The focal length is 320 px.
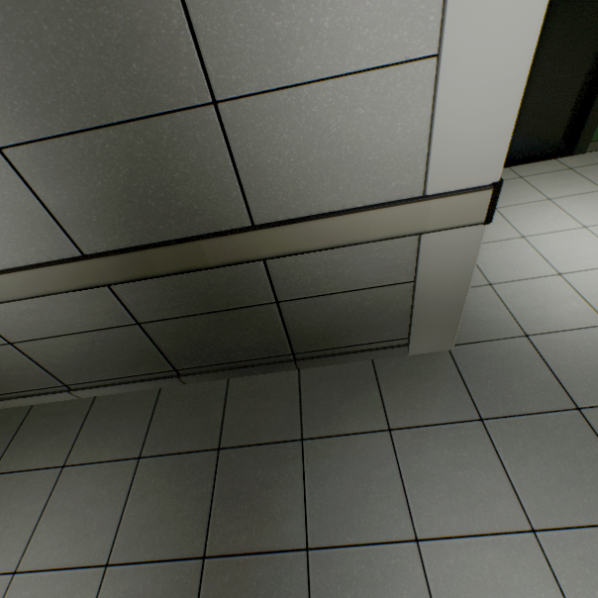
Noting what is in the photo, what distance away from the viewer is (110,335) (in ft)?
6.18

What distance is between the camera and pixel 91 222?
53.7 inches

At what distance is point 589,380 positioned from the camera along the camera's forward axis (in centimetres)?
179

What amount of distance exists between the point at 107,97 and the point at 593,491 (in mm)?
2543

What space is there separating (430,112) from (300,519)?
1860mm

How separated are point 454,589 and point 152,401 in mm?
1939

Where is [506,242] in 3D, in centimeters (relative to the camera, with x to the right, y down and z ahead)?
(179, -49, 272)

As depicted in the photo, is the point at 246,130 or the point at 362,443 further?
the point at 362,443

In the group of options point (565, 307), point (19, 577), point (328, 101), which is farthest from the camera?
point (565, 307)

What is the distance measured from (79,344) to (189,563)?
1.34m

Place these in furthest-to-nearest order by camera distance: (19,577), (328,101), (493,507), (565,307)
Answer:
1. (565,307)
2. (19,577)
3. (493,507)
4. (328,101)

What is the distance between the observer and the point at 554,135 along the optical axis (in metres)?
3.50

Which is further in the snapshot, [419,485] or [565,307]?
[565,307]

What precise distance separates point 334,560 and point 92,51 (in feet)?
7.03

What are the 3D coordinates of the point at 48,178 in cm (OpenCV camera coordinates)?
(-97, -47, 123)

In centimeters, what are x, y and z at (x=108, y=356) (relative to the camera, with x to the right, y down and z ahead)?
(-122, 37, 203)

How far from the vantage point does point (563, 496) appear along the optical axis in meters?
1.45

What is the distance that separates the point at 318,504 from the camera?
1.60 metres

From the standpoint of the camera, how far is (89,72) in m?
1.00

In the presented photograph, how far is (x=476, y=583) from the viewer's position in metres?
1.31

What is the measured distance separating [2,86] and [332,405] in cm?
200

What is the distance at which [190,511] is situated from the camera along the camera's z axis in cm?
168

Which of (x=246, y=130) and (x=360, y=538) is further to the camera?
(x=360, y=538)
